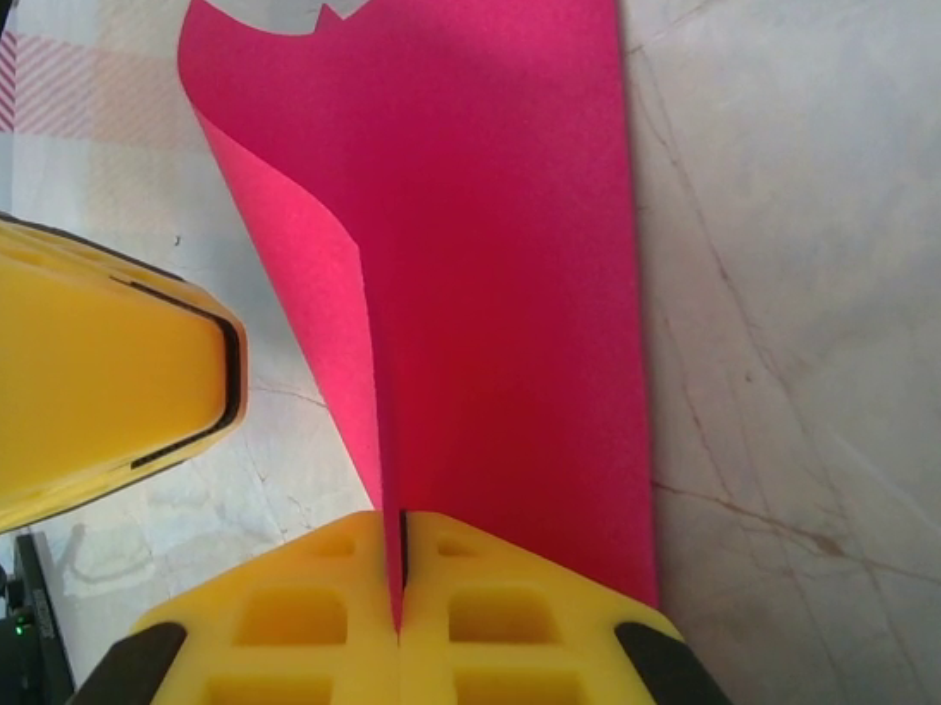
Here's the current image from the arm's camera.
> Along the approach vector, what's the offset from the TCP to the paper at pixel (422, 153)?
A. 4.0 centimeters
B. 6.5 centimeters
A. 4.0 centimeters
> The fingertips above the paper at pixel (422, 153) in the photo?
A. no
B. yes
A. no
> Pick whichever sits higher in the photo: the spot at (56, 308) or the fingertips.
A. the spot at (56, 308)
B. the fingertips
A. the spot at (56, 308)
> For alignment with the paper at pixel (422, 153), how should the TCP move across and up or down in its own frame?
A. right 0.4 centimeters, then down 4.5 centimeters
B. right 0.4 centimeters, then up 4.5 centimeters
B. right 0.4 centimeters, then up 4.5 centimeters
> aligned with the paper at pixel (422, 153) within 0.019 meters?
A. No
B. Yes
A. No
